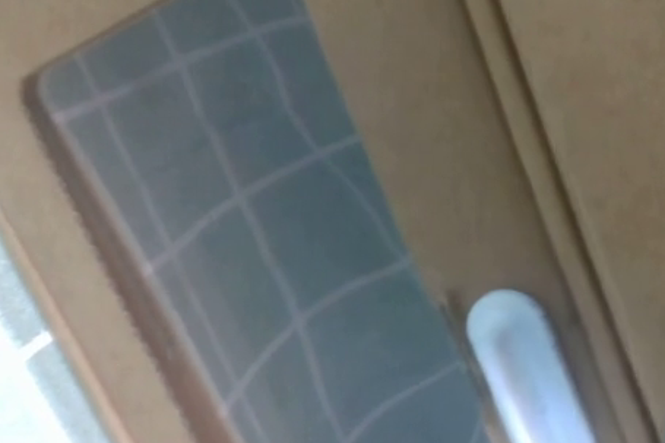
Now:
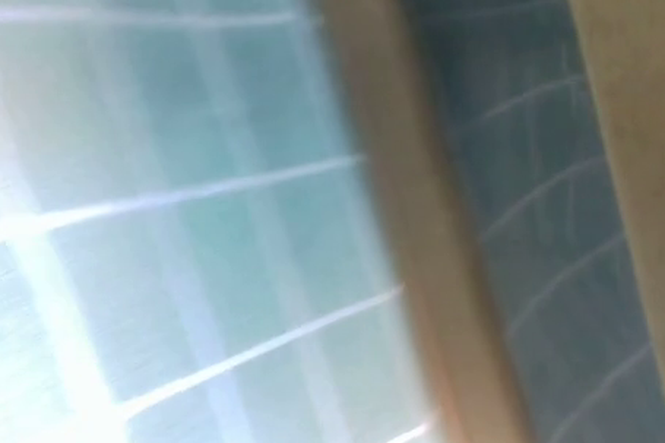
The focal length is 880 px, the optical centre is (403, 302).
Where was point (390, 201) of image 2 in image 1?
[109, 392]
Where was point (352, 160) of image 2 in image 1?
[49, 342]
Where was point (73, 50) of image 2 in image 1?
out of view
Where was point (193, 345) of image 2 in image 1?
out of view
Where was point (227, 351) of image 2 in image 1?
out of view
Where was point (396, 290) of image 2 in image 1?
out of view
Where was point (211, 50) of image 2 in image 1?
out of view
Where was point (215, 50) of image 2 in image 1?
out of view
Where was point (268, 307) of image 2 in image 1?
out of view
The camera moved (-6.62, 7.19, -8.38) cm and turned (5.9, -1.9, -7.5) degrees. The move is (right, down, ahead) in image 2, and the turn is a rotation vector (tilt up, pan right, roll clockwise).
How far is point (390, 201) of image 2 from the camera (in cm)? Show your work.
In image 1: (109, 392)
Lens distortion: small
Without the rotation = (109, 392) rotated by (-5.9, 1.9, 7.5) degrees = (122, 445)
Parallax in x = 122 - 390 = -268 px
Pixels from centre = 122 - 403 = -281 px
Depth = (focal length * move right - pixels from centre * move ahead) / parallax = (880 * (-6.62) - (-281) * (-8.38)) / (-268) = (-5825.6 - 2354.78) / (-268) = -8180.38 / (-268) = 30.5 cm
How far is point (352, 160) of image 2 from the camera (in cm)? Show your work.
In image 1: (49, 342)
Lens distortion: small
Without the rotation = (49, 342) rotated by (-5.9, 1.9, 7.5) degrees = (72, 388)
Parallax in x = 72 - 352 = -280 px
Pixels from centre = 72 - 403 = -331 px
Depth = (focal length * move right - pixels from centre * move ahead) / parallax = (880 * (-6.62) - (-331) * (-8.38)) / (-280) = (-5825.6 - 2773.78) / (-280) = -8599.38 / (-280) = 30.7 cm
